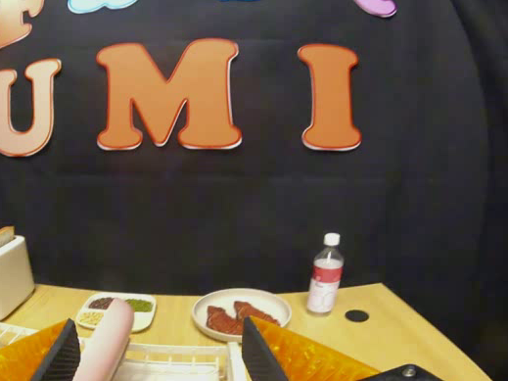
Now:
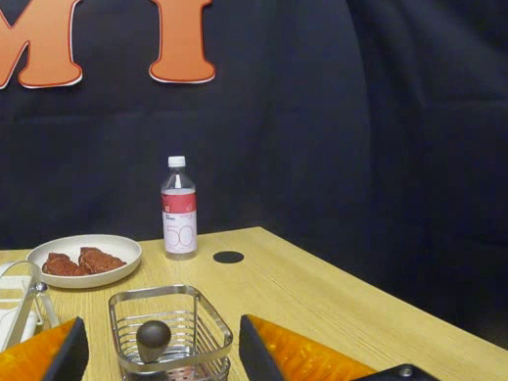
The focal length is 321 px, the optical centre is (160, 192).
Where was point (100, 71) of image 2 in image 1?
[255, 134]
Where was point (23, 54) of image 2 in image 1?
[182, 112]
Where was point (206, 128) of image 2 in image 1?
[346, 194]
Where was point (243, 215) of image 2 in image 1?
[368, 273]
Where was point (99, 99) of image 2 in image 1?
[253, 161]
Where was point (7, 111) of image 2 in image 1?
[164, 166]
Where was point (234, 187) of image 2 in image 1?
[365, 249]
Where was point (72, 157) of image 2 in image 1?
[228, 214]
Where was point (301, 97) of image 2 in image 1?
[429, 165]
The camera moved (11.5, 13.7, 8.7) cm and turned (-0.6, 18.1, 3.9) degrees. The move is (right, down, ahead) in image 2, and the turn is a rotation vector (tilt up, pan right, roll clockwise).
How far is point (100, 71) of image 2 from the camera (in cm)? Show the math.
Same point in image 1: (255, 134)
Lens distortion: too large to triangulate
Depth by eye ≈ 64.6 cm
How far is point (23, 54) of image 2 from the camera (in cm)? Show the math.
Same point in image 1: (182, 112)
Lens distortion: too large to triangulate
Depth by eye ≈ 61.5 cm
